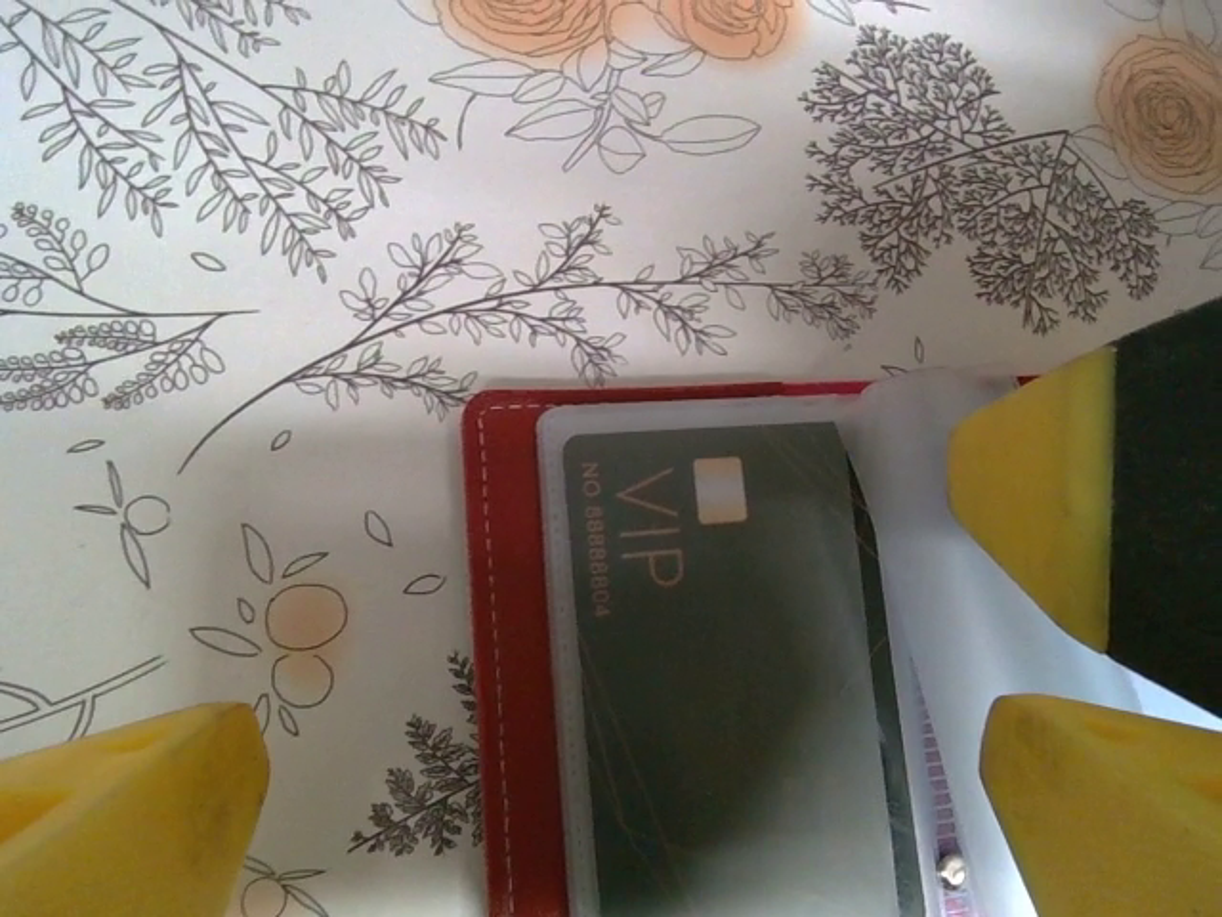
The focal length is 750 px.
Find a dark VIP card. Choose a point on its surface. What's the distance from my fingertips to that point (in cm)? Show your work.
Where the fingertips would meet: at (631, 732), depth ~ 9.4 cm
Dark VIP card: at (745, 753), depth ~ 12.2 cm
Forward = object depth - fingertip depth = 12.2 - 9.4 = 2.8 cm
Right of the fingertips ~ 1.9 cm
Down from the fingertips ~ 1.4 cm
Distance = sqrt(forward**2 + right**2 + down**2) = sqrt(2.8**2 + 1.9**2 + 1.4**2) = 3.7 cm
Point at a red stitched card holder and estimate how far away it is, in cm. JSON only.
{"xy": [524, 826], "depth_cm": 11.8}
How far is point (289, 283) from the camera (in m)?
0.130
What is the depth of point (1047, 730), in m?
0.083
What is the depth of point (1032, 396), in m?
0.093
